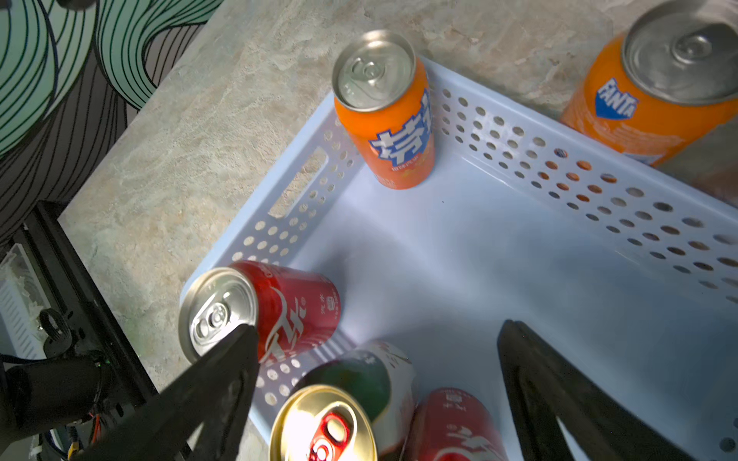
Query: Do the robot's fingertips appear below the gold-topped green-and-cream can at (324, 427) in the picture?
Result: no
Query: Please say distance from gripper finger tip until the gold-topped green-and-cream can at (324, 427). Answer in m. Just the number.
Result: 0.045
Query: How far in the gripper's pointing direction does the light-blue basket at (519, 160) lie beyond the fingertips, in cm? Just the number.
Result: 13.9
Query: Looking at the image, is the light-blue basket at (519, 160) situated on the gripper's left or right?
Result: right
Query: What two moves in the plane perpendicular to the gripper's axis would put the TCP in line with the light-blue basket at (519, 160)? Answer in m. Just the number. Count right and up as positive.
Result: [0.110, 0.042]
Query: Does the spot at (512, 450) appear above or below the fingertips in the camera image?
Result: below
